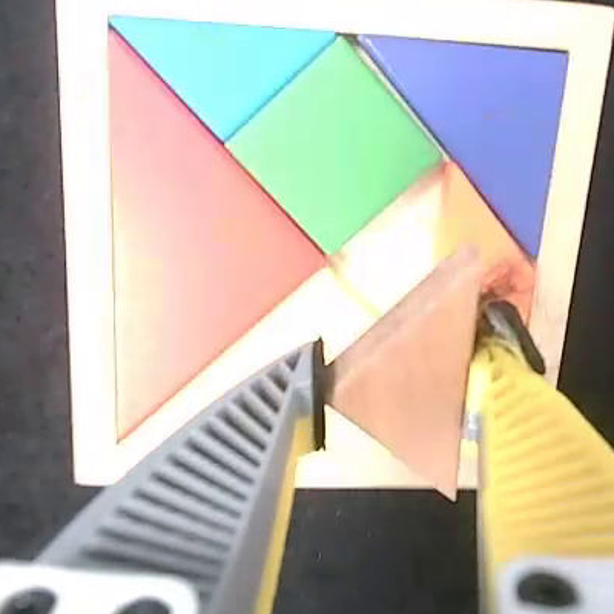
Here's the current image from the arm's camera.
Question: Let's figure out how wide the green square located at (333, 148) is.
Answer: 3.5 centimeters

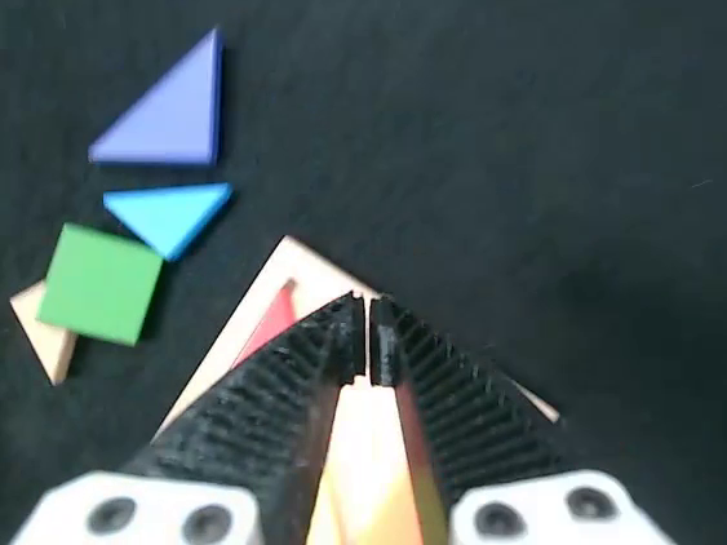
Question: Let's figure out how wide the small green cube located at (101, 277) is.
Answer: 3.8 centimeters

